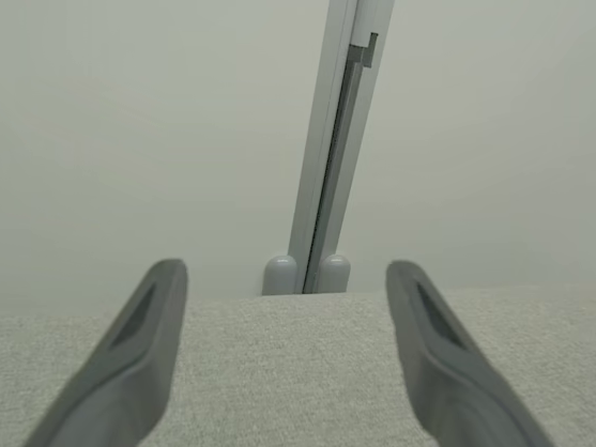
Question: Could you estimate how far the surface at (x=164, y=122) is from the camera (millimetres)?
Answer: roughly 513 mm

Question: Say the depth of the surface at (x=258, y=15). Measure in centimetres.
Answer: roughly 49.5 cm

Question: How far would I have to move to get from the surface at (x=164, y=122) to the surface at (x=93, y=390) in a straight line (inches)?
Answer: roughly 18.4 in

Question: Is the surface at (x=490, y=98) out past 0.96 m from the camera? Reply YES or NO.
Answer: NO

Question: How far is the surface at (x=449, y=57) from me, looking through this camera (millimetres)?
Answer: roughly 574 mm

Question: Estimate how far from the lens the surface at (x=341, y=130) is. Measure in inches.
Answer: roughly 23.1 in

